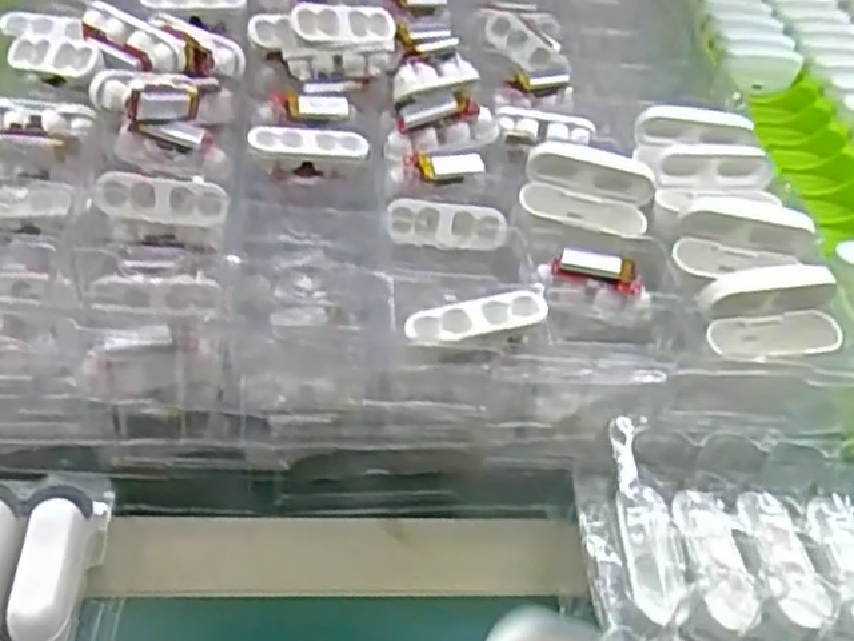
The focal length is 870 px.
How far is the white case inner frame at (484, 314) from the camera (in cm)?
38.4
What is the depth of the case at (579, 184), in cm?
44.4
